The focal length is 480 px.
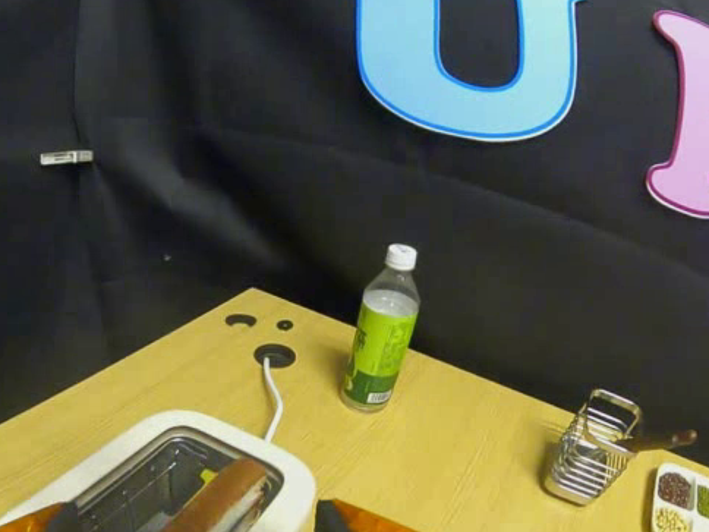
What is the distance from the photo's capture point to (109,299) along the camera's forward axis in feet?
2.83

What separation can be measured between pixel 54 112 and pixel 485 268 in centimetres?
75.9

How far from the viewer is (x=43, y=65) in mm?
638

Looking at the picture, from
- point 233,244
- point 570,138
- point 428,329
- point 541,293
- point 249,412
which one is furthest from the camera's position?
point 233,244

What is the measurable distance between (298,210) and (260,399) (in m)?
0.37

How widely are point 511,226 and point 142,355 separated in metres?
0.53

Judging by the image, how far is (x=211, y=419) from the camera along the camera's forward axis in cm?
26.2

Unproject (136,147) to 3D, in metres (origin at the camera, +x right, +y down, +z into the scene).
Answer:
(-0.380, -0.260, 0.791)

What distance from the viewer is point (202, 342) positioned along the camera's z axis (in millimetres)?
623

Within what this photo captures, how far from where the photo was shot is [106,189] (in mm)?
808

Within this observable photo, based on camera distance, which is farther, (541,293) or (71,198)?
(71,198)

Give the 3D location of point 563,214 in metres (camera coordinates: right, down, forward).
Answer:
(0.285, -0.083, 0.602)

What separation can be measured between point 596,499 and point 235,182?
2.502ft

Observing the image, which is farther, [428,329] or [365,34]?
[428,329]

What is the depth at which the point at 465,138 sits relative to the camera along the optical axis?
628 millimetres

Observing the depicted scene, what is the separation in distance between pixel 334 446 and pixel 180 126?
666 mm

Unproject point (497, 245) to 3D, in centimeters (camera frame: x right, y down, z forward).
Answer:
(20.2, -3.6, 65.4)

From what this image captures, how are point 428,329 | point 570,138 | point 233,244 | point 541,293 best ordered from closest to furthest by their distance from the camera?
point 570,138
point 541,293
point 428,329
point 233,244

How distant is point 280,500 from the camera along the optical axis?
21.3 cm

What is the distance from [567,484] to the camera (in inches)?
17.52

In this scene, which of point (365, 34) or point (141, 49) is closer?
point (365, 34)

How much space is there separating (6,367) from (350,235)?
652 millimetres

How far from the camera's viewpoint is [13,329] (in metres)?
0.67
